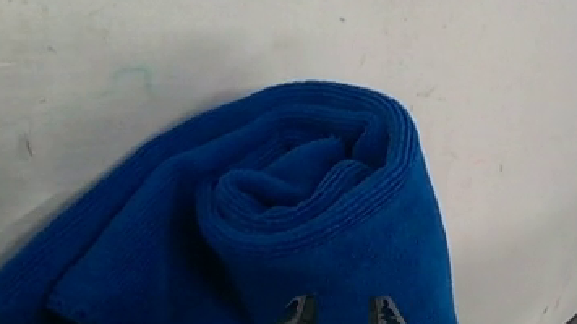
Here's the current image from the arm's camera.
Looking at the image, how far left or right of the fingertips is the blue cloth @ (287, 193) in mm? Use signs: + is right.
-17
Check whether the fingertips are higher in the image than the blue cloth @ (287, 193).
no
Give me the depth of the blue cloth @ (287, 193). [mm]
180
